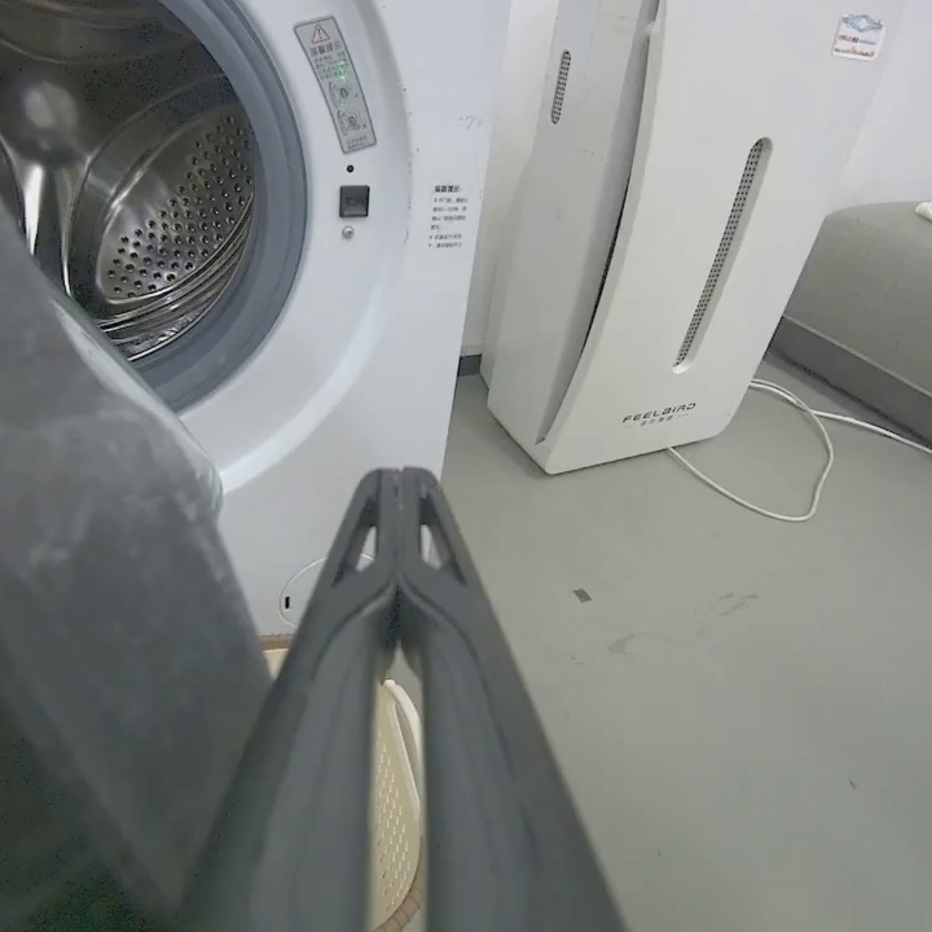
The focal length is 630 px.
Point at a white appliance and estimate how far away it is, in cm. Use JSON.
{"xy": [707, 95], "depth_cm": 66.2}
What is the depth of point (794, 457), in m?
1.090
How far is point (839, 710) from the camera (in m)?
0.697
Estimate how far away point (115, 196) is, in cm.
70.1
